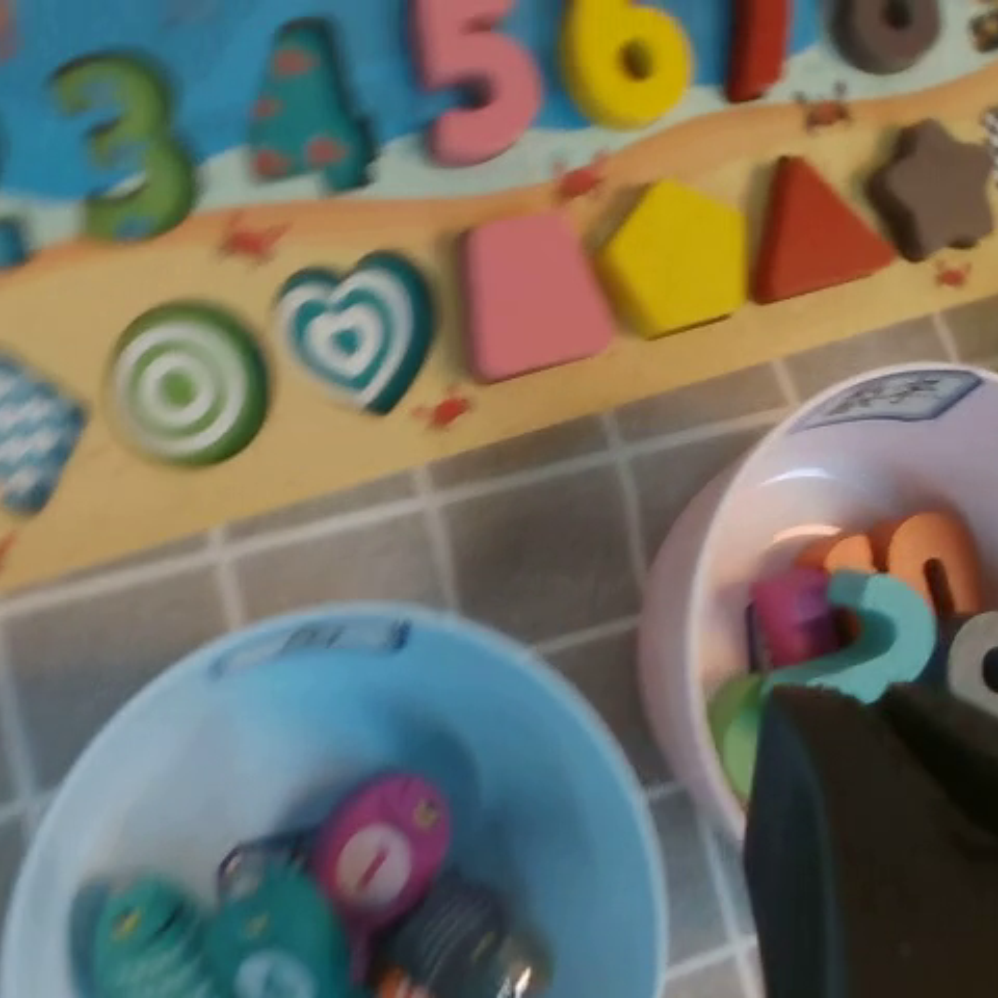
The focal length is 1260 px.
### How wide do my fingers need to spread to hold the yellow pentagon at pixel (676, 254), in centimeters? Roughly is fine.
My estimate is 3 centimeters.

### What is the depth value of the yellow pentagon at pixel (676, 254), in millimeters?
That's 285 millimeters.

